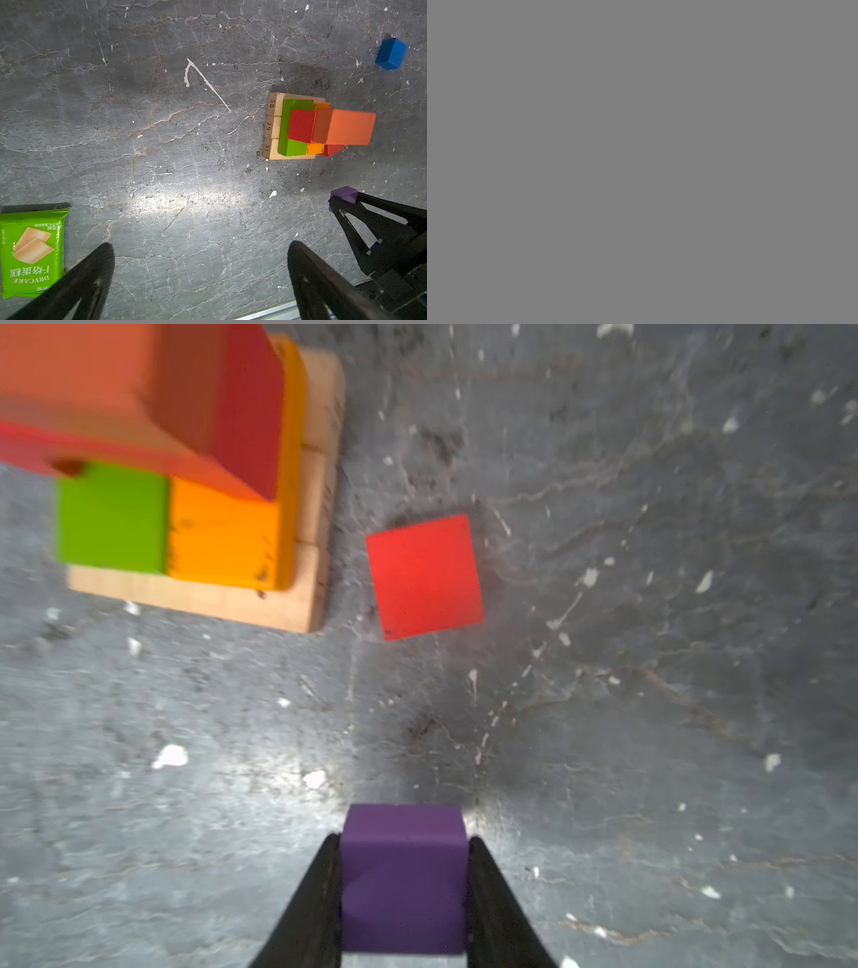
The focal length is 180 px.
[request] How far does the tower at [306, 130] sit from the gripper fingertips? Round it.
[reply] About 15cm straight-line.
